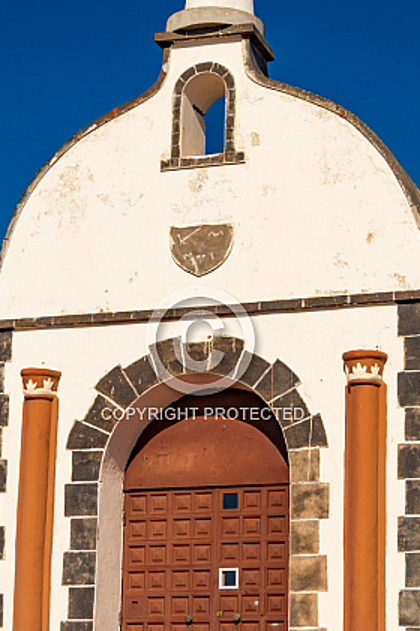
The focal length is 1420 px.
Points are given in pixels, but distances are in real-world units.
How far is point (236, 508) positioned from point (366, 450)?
1718 millimetres

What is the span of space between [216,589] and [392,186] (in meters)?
4.19

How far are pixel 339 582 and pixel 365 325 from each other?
2.35 m

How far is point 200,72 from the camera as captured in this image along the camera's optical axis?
14.5 m

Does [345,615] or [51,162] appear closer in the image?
[345,615]

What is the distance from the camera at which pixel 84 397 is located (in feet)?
45.6

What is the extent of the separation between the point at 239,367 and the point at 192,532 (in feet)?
5.60

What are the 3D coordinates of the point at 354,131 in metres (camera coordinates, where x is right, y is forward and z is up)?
(1.40, 13.78, 1.79)

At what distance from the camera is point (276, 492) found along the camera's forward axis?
13478 mm

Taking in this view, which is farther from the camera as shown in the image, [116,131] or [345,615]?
[116,131]

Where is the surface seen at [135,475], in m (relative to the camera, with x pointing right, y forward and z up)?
(-0.74, 14.11, -1.60)

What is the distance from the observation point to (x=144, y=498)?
553 inches

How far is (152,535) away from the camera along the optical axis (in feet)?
45.6

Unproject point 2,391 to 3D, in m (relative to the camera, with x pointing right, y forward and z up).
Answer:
(-2.08, 14.18, -0.77)

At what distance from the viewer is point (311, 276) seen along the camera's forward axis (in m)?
13.4

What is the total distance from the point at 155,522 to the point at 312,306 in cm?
270

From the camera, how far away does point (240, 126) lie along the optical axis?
46.5ft

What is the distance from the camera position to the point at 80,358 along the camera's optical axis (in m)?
14.0

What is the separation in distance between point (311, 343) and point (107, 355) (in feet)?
6.82

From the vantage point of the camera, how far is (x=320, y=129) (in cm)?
1386

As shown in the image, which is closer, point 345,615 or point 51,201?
point 345,615
